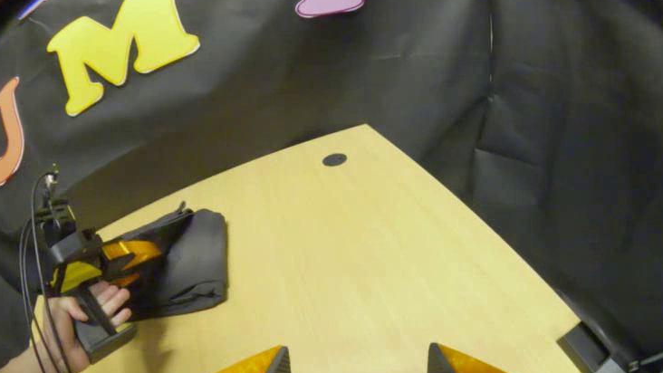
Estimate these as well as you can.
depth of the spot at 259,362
0.111 m
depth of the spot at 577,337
0.163 m
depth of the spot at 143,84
0.442 m
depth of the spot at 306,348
0.252 m
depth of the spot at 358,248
0.357 m
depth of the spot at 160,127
0.505 m
